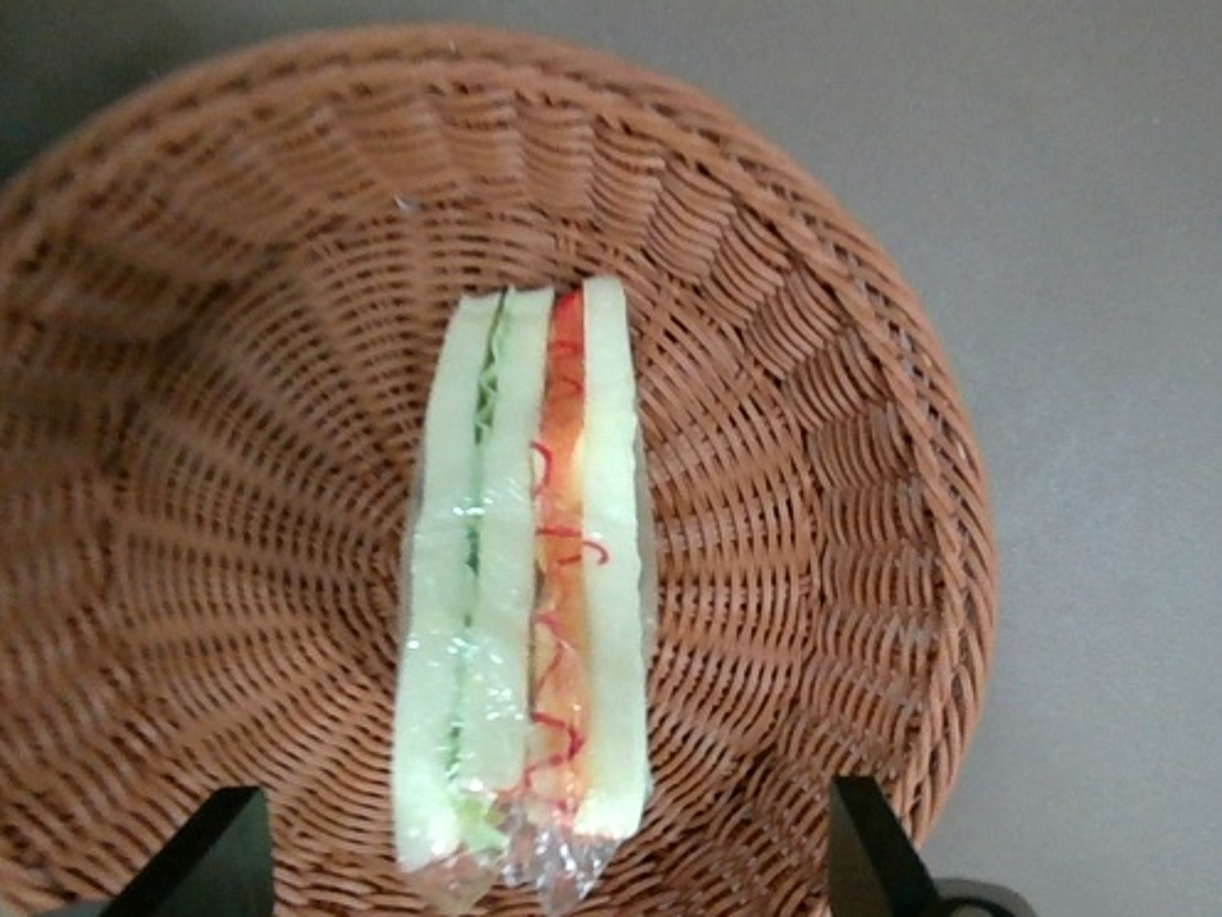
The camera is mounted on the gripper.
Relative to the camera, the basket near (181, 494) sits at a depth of 28 centimetres.
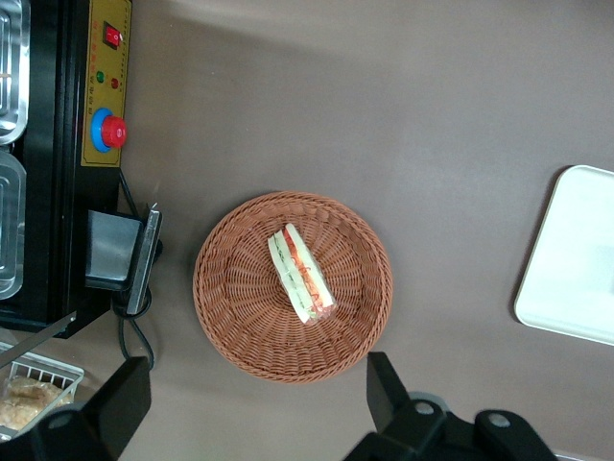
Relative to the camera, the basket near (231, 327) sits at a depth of 58 centimetres.
